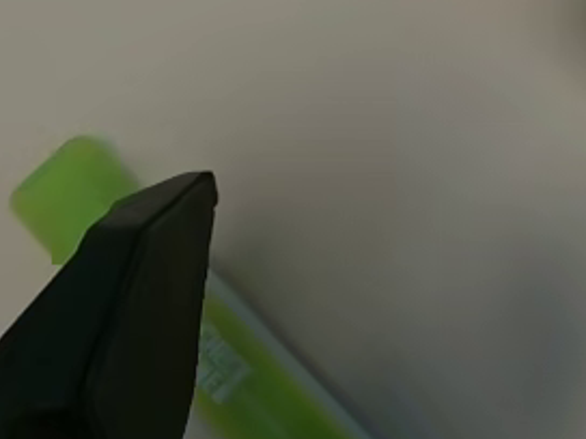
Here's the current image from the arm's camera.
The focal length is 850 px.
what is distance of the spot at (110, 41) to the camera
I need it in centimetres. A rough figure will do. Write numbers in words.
Twenty-one centimetres.
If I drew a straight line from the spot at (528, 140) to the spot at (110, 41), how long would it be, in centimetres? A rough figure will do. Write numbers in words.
Ten centimetres.
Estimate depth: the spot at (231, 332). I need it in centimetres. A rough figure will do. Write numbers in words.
Eighteen centimetres.
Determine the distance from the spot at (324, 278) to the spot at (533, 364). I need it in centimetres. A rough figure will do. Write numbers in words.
Five centimetres.
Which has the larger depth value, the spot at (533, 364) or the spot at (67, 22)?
The spot at (67, 22).
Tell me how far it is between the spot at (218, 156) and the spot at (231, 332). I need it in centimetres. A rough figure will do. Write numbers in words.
Four centimetres.
